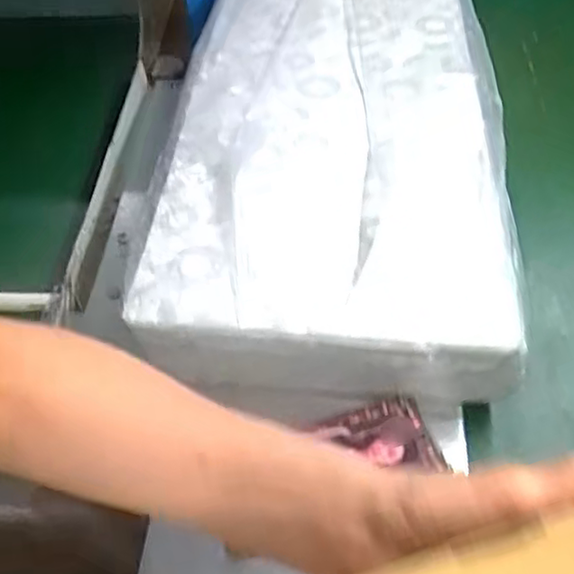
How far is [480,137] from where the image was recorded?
0.644 meters

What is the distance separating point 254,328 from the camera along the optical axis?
1.726 feet

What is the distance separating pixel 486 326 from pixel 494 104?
27.6 cm

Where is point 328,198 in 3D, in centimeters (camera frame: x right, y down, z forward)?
(3.7, -8.0, 60.2)

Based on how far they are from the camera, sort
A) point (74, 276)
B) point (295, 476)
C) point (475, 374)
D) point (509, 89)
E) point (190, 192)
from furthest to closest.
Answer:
1. point (509, 89)
2. point (74, 276)
3. point (190, 192)
4. point (475, 374)
5. point (295, 476)

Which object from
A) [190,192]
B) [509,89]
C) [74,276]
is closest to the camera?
[190,192]

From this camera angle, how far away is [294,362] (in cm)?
54.3

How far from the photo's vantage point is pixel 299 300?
0.541 m

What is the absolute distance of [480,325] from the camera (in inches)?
20.55

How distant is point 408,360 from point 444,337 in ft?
0.107

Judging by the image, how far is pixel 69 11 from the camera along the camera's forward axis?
1026 millimetres

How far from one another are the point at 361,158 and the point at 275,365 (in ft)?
0.724

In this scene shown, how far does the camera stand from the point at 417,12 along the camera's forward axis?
0.795 metres

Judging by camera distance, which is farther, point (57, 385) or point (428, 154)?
point (428, 154)

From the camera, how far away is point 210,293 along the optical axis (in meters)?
0.532

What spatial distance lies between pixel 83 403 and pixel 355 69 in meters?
0.535

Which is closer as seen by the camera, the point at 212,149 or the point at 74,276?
the point at 212,149

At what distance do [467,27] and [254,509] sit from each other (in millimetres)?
645

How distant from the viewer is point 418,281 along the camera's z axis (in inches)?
21.37

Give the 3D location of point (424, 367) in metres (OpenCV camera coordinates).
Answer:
(0.104, 0.060, 0.528)

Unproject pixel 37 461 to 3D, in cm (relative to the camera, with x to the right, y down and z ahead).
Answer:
(-11.3, 7.9, 30.5)

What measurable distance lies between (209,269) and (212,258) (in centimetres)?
1.3
